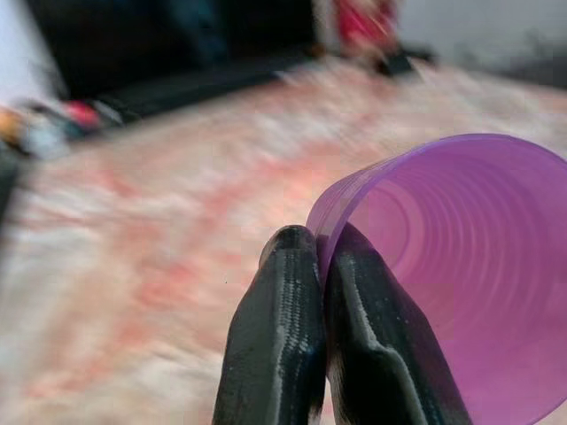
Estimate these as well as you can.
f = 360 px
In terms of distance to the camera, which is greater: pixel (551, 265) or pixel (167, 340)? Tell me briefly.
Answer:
That's pixel (167, 340).
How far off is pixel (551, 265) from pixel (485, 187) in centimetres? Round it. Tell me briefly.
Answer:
3 cm or so.
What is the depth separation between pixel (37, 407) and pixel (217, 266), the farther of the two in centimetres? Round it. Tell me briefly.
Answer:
Pixel (217, 266) is farther by 10 cm.
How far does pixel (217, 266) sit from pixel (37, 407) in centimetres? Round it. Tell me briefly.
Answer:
About 18 cm apart.
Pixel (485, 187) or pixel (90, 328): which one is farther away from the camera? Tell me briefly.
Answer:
Pixel (90, 328) is the more distant one.
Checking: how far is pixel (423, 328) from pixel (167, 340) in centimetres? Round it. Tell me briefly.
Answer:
The distance is about 29 cm.
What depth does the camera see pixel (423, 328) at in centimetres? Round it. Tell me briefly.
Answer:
Around 6 cm.
